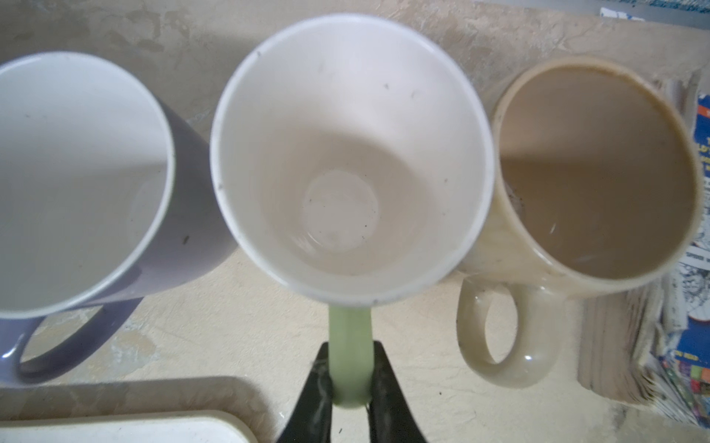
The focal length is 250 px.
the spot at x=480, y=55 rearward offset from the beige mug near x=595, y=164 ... 3 inches
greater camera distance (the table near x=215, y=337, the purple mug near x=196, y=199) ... The table
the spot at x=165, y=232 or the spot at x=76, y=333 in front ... The spot at x=165, y=232
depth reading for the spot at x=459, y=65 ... 8 inches
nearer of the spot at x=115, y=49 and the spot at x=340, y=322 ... The spot at x=340, y=322
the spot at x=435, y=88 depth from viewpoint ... 3 inches
